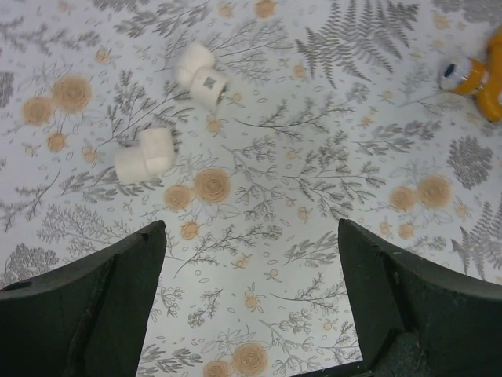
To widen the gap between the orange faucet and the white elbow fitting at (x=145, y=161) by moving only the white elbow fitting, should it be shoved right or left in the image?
left
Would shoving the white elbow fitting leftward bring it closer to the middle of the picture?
no
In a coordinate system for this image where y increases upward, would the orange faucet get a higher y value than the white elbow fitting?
yes
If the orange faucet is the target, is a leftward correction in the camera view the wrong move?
yes
